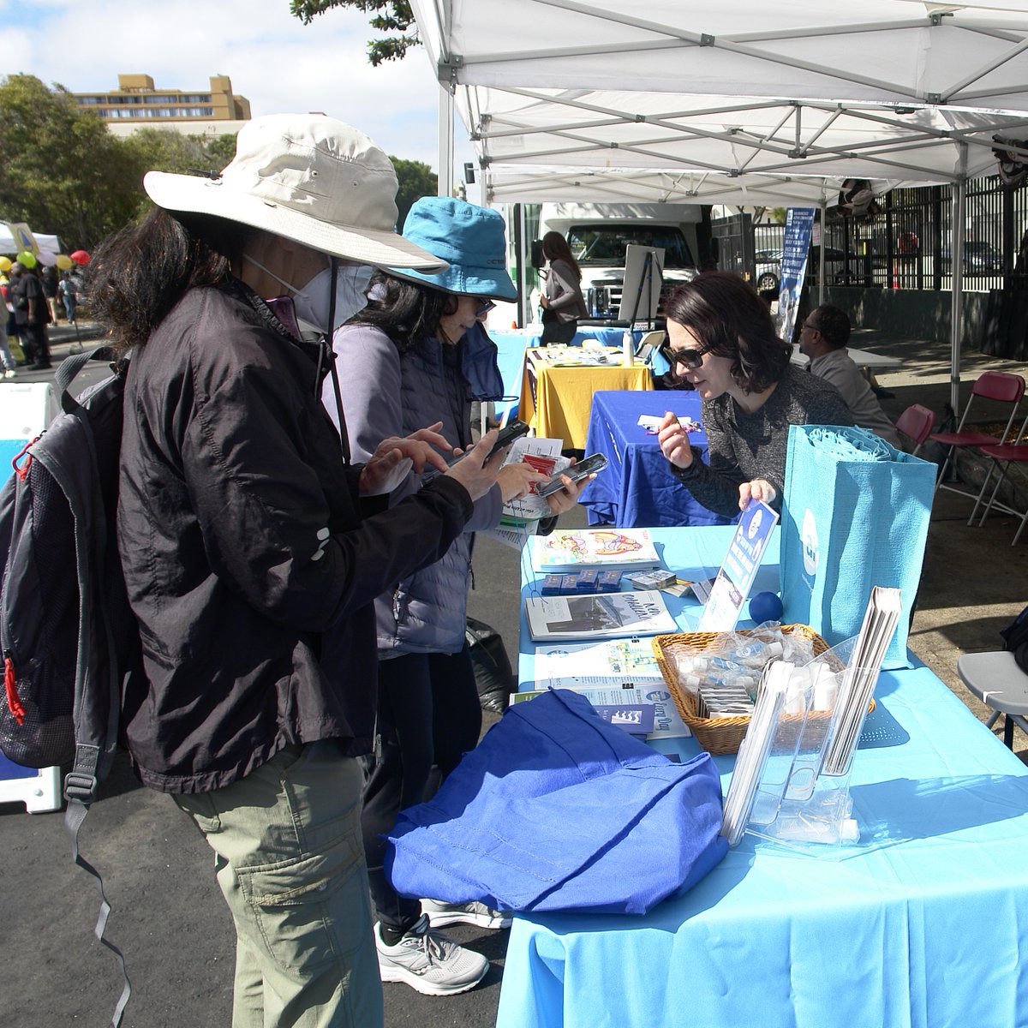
Compute the norm of the vector from the clear acrylic display holder near (811,764) to the woman wearing sunglasses near (428,603).
roughly 0.90 metres
Estimate the distance between the camera and the paper booklet near (862,678).
roughly 1.82 metres
What margin of depth does the wicker basket near (684,703) have over the beige sun hat near (303,190)?
roughly 0.31 metres
Give me the range from the camera to the clear acrylic display holder near (811,764).
roughly 1.89 metres
How far are pixel (731,879) and the paper booklet near (862,678) from each other?
roughly 0.33 metres
Of the two, the woman wearing sunglasses near (428,603) and the blue tote bag near (561,819), which one is farther back?
the woman wearing sunglasses
Tell me the distance from the viewpoint to pixel (851,583).
roughly 2.32 metres
